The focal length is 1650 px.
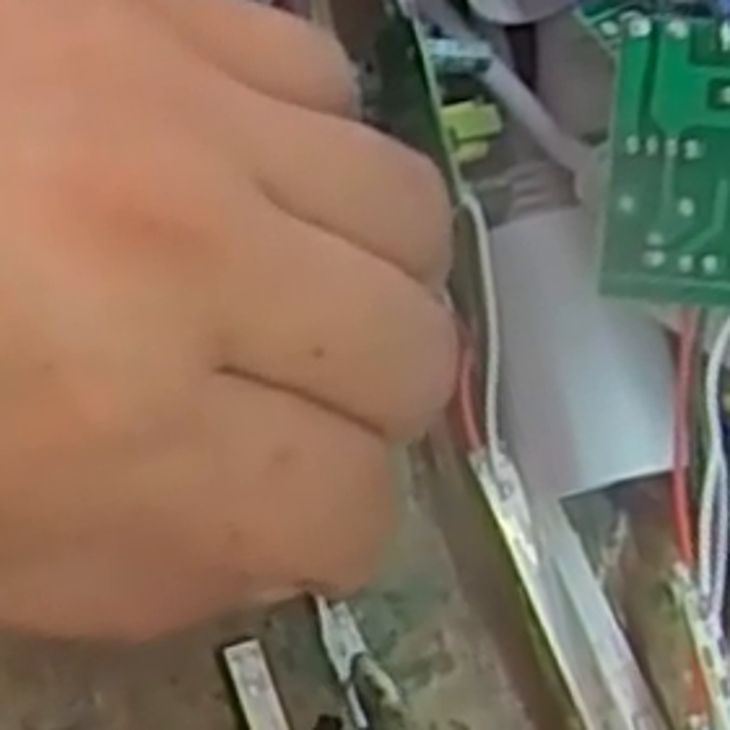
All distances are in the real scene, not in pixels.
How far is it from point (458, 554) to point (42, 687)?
0.233 ft

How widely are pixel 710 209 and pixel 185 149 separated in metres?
0.070

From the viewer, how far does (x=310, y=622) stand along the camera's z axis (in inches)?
10.64

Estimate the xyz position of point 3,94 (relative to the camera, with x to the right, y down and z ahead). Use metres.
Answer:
(-0.045, -0.034, 0.201)

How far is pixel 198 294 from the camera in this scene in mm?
198

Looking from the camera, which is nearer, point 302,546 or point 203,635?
point 302,546

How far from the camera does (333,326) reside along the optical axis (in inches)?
8.33

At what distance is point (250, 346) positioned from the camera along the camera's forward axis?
8.02 inches

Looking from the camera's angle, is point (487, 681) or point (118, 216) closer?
point (118, 216)

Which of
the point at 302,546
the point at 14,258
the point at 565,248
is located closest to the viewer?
the point at 14,258

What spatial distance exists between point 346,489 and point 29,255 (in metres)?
0.054

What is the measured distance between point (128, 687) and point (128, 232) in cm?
10.0

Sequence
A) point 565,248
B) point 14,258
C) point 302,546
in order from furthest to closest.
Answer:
point 565,248 → point 302,546 → point 14,258

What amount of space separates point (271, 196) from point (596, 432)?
0.070 meters

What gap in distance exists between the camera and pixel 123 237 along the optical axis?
0.193m

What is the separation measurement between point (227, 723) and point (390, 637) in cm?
3.0

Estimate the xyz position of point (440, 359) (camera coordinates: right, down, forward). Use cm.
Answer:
(1.0, -0.1, 22.7)

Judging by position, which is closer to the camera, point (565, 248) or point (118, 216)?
point (118, 216)

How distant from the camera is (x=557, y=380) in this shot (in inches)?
10.06

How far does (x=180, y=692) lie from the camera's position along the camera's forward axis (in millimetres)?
268

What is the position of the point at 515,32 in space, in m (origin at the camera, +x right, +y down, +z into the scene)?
(0.024, -0.053, 0.262)

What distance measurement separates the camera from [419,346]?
0.733 feet

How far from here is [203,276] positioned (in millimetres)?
199
